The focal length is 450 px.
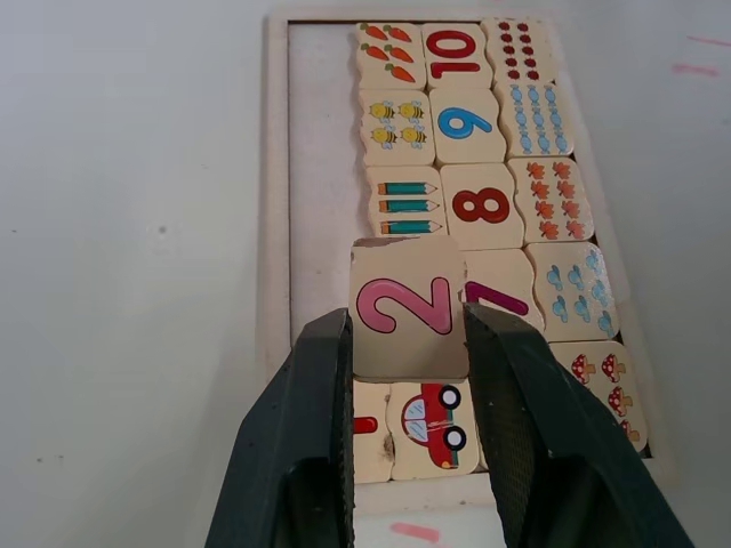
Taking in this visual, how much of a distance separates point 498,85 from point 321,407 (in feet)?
0.542

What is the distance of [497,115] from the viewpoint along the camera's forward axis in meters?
0.179

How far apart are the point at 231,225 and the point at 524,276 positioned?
105mm

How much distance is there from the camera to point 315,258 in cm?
15.6

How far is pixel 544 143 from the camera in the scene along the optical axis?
176 mm

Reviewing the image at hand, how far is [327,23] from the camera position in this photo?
195 mm

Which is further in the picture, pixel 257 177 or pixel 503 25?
pixel 503 25

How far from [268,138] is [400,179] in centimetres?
5.3

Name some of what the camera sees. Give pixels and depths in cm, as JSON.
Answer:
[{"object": "puzzle board", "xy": [322, 148], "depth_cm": 17.2}]

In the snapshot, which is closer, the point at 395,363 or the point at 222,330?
the point at 395,363

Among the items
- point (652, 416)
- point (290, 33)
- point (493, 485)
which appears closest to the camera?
point (493, 485)

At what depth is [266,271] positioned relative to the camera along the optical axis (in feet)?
0.505

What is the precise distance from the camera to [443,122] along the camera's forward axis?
6.92 inches

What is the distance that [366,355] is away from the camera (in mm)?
95

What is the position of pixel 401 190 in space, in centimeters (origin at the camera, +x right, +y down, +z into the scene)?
(1.3, -3.0, 16.4)

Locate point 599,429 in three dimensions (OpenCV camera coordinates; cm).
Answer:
(3.2, 2.2, 6.2)

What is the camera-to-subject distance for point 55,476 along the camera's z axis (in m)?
0.130

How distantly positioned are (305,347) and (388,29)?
16.4cm
